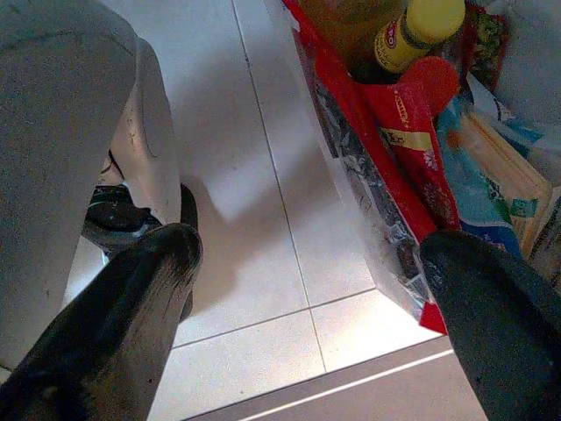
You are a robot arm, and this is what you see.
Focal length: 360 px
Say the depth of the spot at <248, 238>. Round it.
About 23 inches

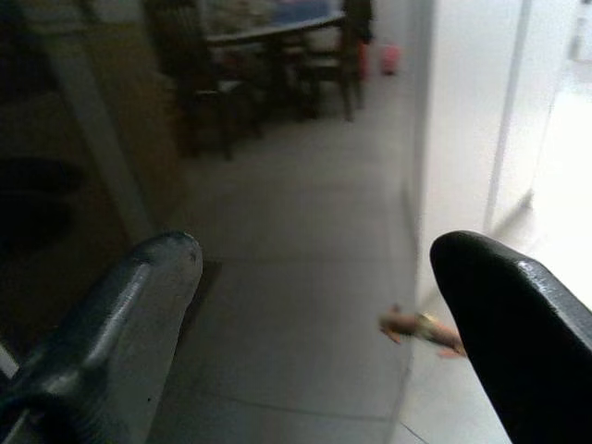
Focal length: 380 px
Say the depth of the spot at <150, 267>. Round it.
About 3 inches

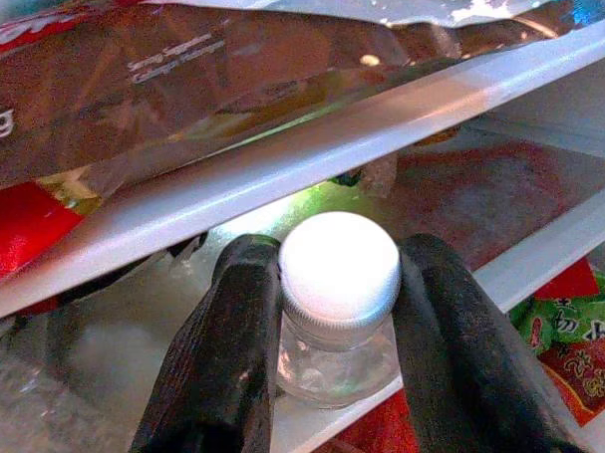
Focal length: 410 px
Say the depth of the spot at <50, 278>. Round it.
About 4 inches

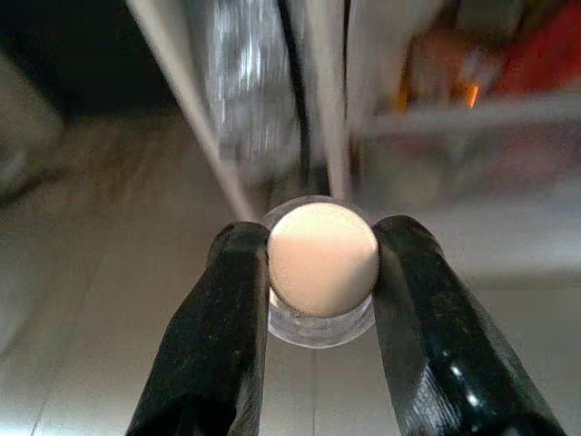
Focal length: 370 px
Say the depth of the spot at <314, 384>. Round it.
About 29 inches

